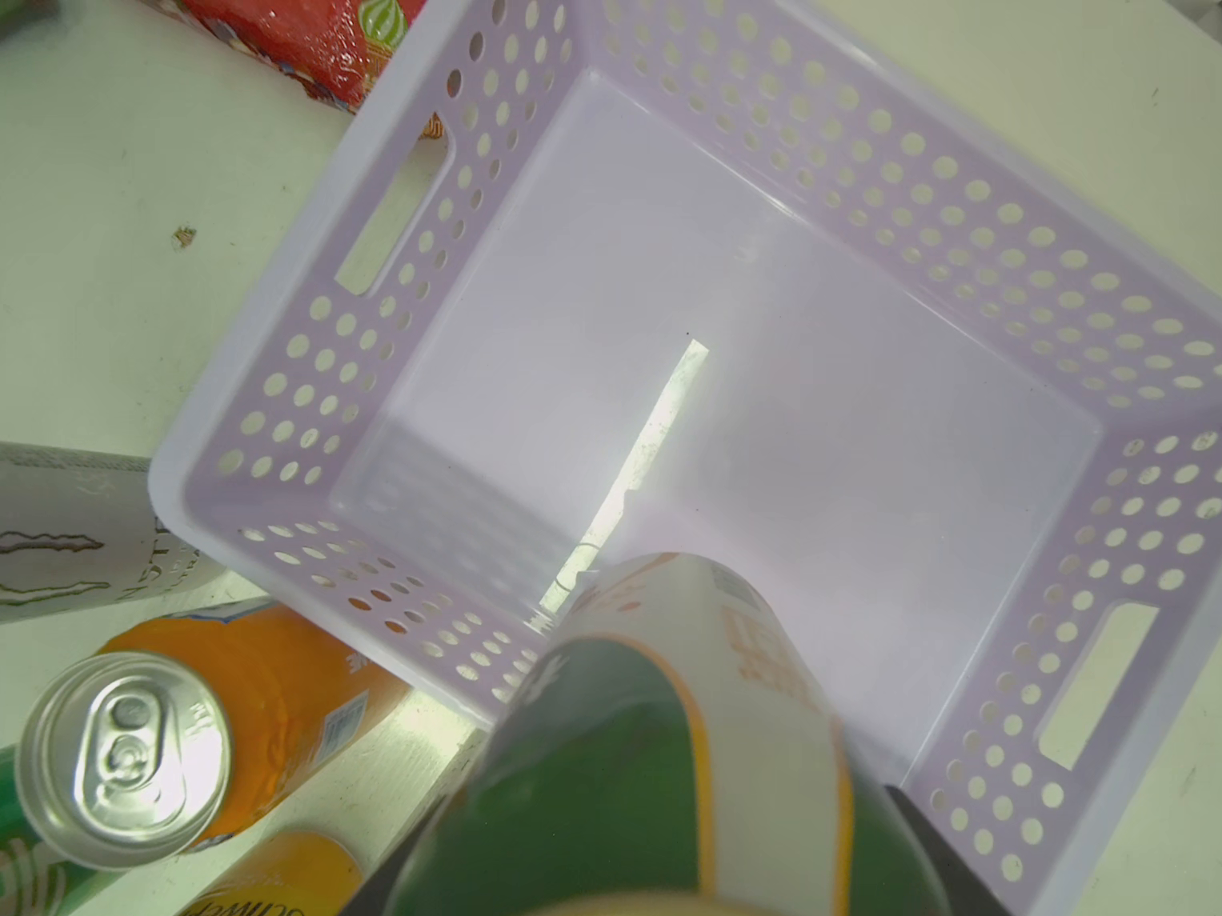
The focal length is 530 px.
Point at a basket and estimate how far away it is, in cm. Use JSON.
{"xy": [907, 206], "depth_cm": 22.4}
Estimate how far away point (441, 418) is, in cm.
25.6
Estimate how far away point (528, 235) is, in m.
0.259
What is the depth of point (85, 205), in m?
0.246
